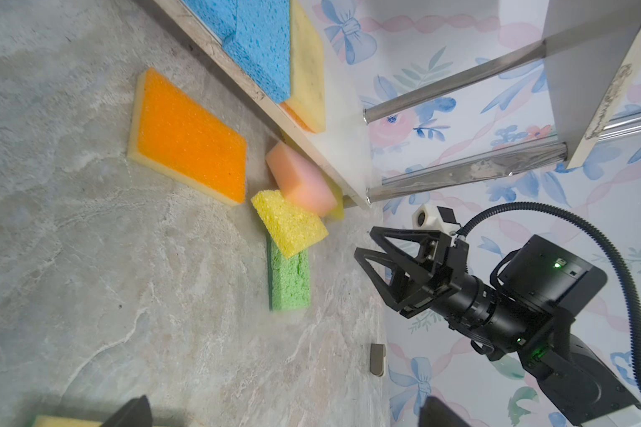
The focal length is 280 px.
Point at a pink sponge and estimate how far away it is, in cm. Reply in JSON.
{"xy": [300, 179], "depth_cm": 34.2}
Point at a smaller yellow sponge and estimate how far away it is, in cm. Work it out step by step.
Location: (295, 226)
Endpoints: (273, 190), (307, 247)
Span in the image = √((307 − 273)² + (247 − 190)²) = 66 px
Actual span ≈ 7.6 cm
Distance from the camera = focal length × actual span ÷ span in the image = 280 × 7.6 ÷ 66 = 32.2 cm
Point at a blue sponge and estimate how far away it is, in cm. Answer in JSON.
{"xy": [258, 44], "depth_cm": 24.3}
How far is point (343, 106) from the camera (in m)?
0.458
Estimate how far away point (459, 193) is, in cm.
82.5
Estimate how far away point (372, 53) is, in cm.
55.6
